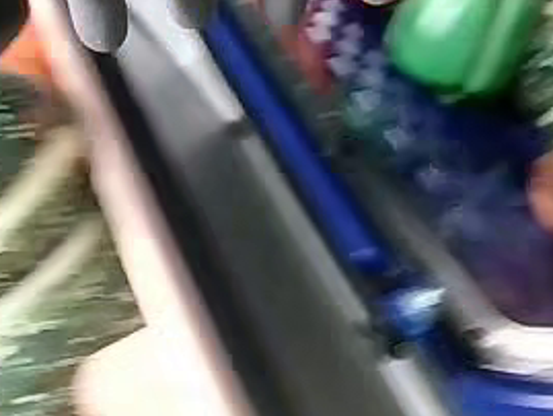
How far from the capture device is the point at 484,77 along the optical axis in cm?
38.3

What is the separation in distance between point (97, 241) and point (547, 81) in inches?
10.42

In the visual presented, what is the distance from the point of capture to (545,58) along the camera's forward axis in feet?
1.234

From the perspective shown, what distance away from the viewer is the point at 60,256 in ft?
0.811

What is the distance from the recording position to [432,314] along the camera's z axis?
12.94 inches

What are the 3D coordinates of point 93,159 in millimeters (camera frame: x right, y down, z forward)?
(-74, -20, 259)

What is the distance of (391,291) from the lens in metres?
0.340

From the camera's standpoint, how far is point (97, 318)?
25.9cm

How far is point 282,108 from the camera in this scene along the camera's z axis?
1.329 ft

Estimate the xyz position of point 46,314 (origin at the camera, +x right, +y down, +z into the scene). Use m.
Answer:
(-0.089, 0.040, 0.249)

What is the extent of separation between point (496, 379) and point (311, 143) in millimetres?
163

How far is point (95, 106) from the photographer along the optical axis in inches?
10.85

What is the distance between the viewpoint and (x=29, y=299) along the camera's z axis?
9.69 inches

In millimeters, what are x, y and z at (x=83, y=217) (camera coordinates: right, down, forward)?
(-75, 3, 251)
